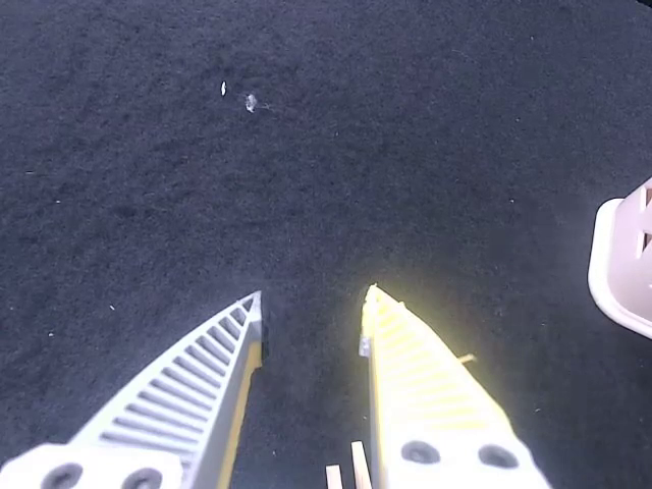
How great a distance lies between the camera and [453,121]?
0.809 feet

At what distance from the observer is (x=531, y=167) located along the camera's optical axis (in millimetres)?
240

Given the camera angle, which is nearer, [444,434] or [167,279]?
[444,434]

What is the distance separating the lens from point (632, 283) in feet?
0.64

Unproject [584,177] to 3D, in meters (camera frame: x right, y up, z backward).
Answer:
(0.141, 0.031, -0.242)

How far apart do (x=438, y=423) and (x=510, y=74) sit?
0.24 meters

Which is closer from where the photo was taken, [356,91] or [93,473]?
[93,473]

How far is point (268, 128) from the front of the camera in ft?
0.74

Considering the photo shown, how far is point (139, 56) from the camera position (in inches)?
9.25

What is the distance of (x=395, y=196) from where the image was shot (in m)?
0.22

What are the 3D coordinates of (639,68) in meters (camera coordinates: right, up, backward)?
(0.209, 0.109, -0.296)

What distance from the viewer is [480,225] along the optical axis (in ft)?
0.71

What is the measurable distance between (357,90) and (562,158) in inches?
4.52

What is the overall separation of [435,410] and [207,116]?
7.03 inches

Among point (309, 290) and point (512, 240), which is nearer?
point (309, 290)

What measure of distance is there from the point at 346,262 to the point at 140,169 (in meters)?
0.10

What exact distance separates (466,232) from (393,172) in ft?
0.14

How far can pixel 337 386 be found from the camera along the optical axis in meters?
0.17

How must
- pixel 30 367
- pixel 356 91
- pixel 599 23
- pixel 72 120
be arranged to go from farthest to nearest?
1. pixel 599 23
2. pixel 356 91
3. pixel 72 120
4. pixel 30 367

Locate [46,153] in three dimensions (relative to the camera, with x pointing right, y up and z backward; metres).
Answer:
(-0.117, 0.037, -0.203)

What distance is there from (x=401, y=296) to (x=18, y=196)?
16.4 cm

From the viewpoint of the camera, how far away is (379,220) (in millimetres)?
210

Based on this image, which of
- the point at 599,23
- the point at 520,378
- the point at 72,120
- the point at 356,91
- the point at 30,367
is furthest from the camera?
the point at 599,23
